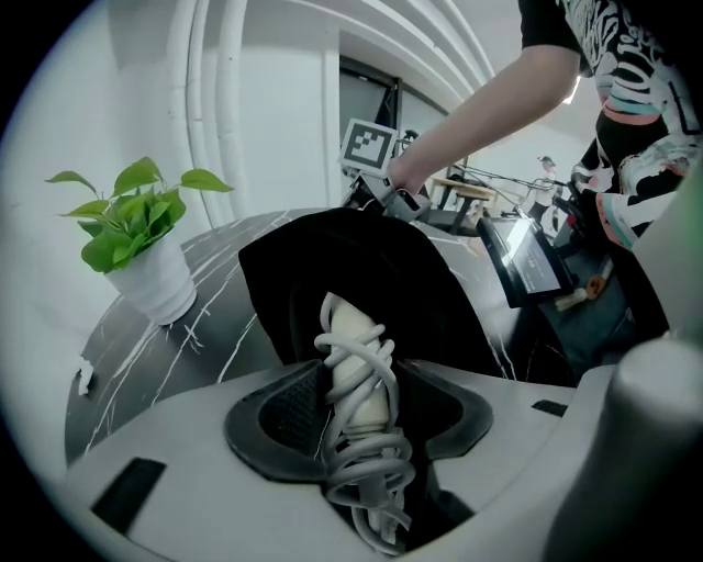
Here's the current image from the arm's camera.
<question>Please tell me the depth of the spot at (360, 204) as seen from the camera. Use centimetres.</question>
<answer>23.4</answer>
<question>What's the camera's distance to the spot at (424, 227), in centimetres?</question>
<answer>36.8</answer>
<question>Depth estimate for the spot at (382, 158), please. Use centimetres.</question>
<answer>18.3</answer>
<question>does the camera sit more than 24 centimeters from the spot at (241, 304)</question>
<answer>No.</answer>
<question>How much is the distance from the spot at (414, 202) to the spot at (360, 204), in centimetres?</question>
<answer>8.4</answer>
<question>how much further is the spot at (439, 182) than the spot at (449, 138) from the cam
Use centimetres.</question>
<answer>130.1</answer>
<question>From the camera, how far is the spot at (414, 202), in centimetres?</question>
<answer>23.6</answer>
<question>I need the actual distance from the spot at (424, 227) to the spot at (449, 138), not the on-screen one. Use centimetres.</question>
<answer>21.4</answer>
